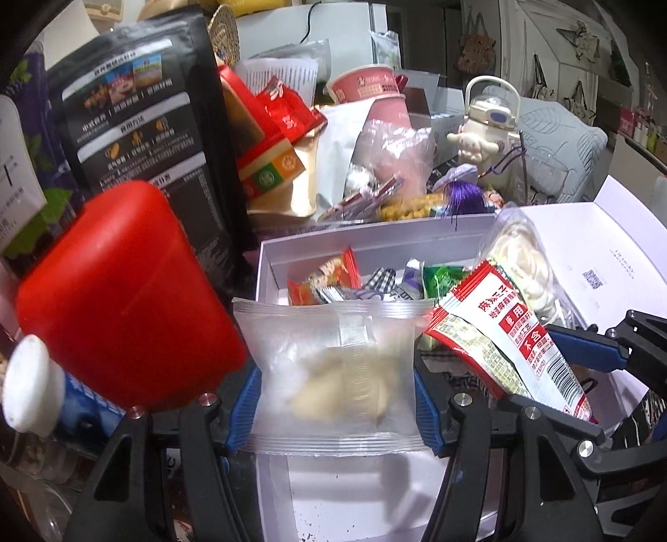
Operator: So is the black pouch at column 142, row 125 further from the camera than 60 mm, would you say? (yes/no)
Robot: yes
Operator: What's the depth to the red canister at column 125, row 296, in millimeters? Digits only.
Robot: 68
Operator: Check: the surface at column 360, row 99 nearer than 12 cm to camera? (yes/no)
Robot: no
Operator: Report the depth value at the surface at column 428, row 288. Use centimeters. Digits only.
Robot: 14.3
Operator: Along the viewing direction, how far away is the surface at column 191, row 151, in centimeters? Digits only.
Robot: 14.2
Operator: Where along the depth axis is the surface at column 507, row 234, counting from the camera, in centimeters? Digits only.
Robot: 14.9
